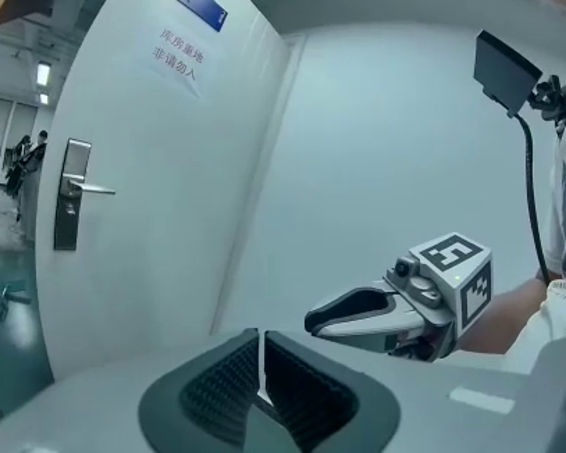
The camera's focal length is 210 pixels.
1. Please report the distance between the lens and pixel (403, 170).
76.9 centimetres
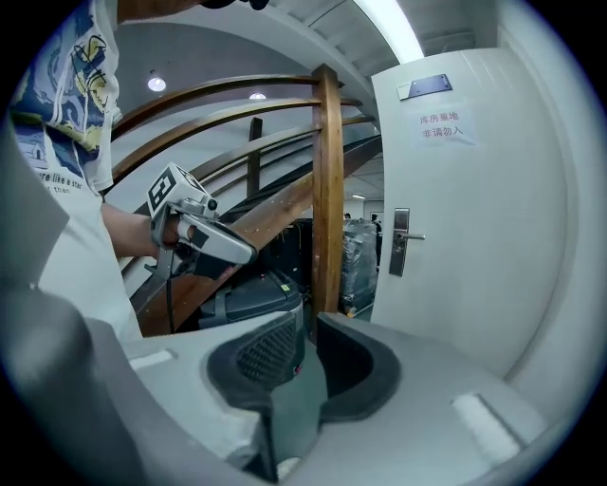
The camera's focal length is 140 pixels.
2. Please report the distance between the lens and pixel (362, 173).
315.7 centimetres
